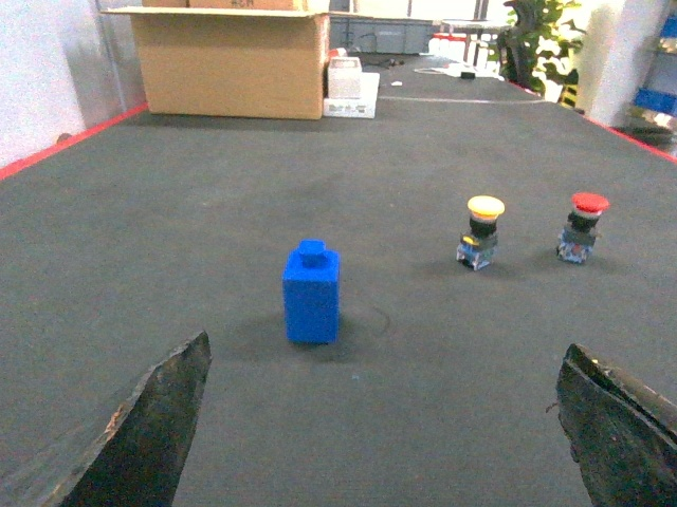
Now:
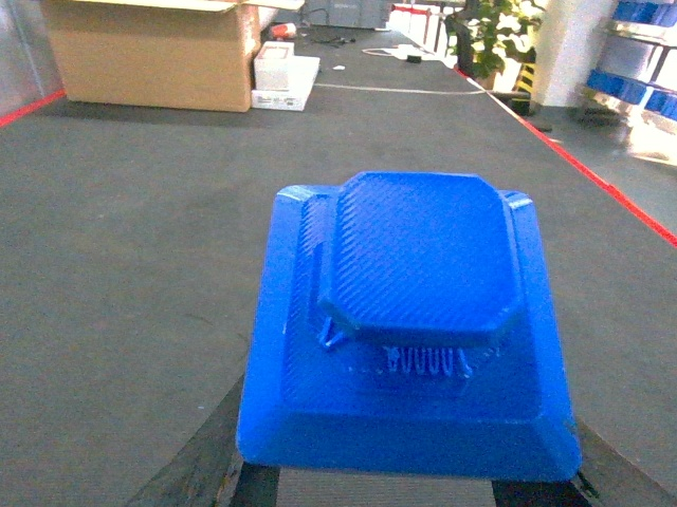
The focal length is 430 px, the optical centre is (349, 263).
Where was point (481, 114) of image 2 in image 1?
[554, 119]
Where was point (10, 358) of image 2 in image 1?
[148, 326]
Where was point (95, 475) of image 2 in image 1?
[263, 439]
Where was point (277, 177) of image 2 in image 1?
[367, 172]
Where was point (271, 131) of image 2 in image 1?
[348, 134]
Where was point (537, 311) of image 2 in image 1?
moved
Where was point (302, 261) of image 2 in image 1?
moved
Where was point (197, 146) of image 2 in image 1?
[280, 147]
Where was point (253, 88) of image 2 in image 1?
[325, 96]
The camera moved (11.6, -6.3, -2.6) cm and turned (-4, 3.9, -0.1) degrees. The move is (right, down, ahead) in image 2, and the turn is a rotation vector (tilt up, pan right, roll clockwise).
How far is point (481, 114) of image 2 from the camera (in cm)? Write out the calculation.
Same point in image 1: (554, 119)
Lens distortion: small
With the camera's turn undone = (554, 119) rotated by (4, -3.9, 0.1) degrees = (524, 90)
Shift in x = 524 − 481 = 43 px
Pixels from centre = 524 − 349 = 175 px
Depth = (focal length × move right − pixels from centre × move ahead) ÷ shift = (430 × 11.6 − 175 × (-2.6)) ÷ 43 = (4988 − (-455)) ÷ 43 = 5443 ÷ 43 = 126.6 cm
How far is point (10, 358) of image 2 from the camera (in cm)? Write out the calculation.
Same point in image 1: (148, 326)
Lens distortion: small
With the camera's turn undone = (148, 326) rotated by (4, -3.9, 0.1) degrees = (113, 297)
Shift in x = 113 − 10 = 103 px
Pixels from centre = 113 − 349 = -236 px
Depth = (focal length × move right − pixels from centre × move ahead) ÷ shift = (430 × 11.6 − (-236) × (-2.6)) ÷ 103 = (4988 − 613.6) ÷ 103 = 4374.4 ÷ 103 = 42.5 cm
